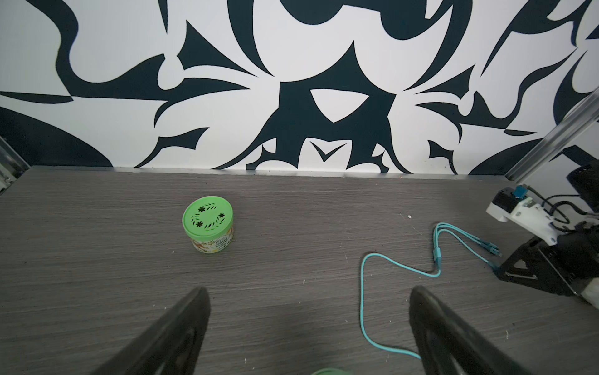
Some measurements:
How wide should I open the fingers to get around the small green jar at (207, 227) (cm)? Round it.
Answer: Approximately 7 cm
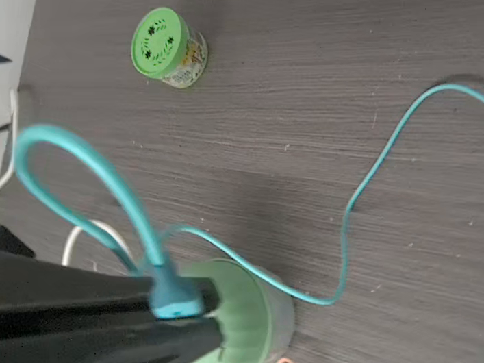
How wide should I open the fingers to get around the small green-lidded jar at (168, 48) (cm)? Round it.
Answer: Approximately 8 cm
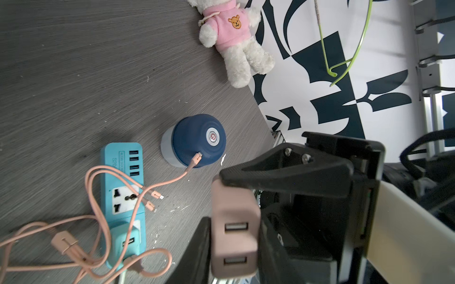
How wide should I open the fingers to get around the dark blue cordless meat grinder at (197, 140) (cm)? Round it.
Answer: Approximately 8 cm
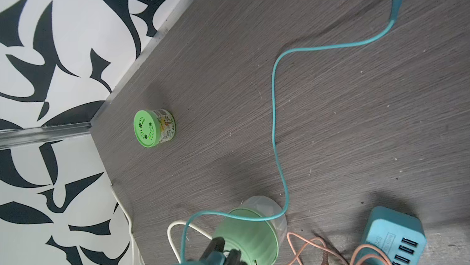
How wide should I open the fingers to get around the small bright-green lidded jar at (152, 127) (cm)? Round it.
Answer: Approximately 8 cm
